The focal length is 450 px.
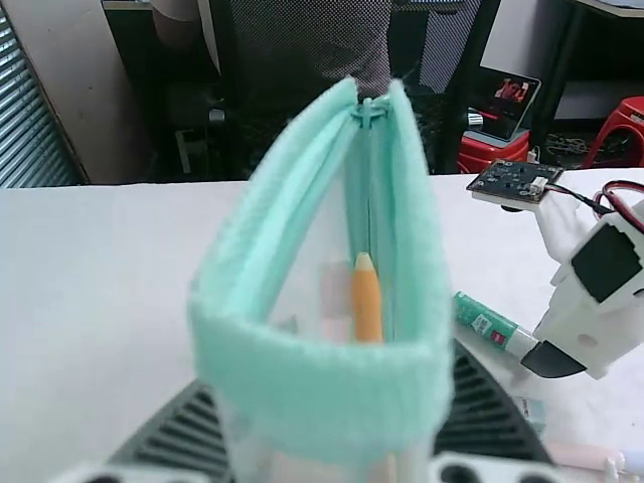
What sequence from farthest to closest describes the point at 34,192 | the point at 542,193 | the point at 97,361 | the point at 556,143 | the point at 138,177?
the point at 556,143
the point at 138,177
the point at 34,192
the point at 97,361
the point at 542,193

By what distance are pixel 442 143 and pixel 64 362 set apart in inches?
26.87

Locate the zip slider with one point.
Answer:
[369, 113]

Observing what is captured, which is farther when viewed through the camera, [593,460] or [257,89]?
[257,89]

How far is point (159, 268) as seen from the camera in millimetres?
384

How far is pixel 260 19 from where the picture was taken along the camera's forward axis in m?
0.611

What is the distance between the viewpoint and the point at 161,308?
1.140ft

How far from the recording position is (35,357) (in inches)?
12.08

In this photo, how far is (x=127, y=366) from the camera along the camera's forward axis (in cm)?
30.4

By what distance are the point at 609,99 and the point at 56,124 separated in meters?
1.724

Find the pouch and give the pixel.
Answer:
(418,253)

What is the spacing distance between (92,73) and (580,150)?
1531mm

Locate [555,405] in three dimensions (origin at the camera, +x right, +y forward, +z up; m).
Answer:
(0.145, 0.286, -0.102)

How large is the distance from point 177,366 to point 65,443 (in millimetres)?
74

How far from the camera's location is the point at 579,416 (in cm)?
28.0

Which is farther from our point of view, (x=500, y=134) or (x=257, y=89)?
(x=500, y=134)

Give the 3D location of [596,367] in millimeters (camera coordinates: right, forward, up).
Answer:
(149, 250, -69)

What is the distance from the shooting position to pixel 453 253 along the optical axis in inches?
16.03

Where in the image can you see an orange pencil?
(367, 303)

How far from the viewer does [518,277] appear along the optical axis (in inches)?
15.04
